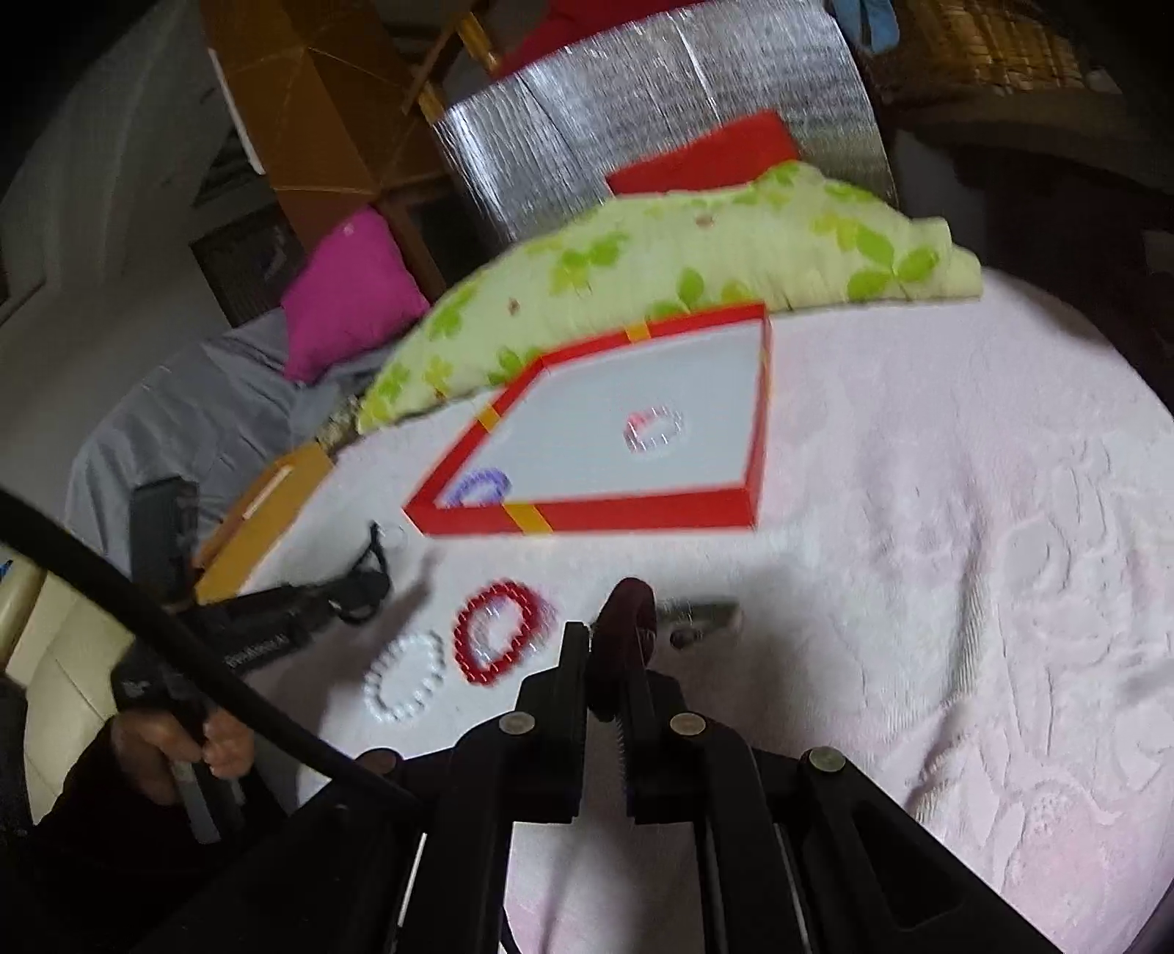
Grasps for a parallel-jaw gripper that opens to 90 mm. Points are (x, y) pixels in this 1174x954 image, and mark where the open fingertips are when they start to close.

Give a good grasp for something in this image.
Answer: [[447, 653], [556, 612]]

